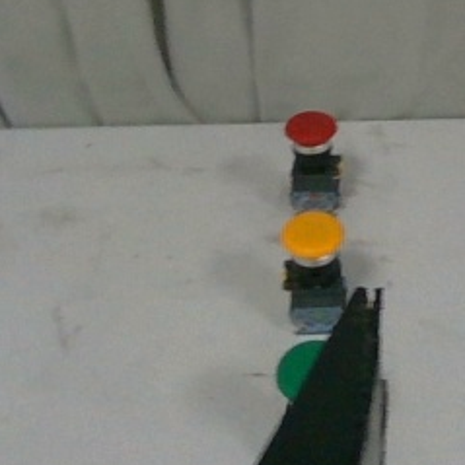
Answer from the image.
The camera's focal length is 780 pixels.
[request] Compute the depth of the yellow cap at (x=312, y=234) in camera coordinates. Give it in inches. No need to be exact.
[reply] about 18 inches
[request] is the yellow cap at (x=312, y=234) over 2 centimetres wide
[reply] yep
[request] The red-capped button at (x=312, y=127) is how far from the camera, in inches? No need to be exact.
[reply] about 22 inches
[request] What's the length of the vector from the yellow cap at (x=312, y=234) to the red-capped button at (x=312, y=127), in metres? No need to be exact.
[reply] about 0.11 metres
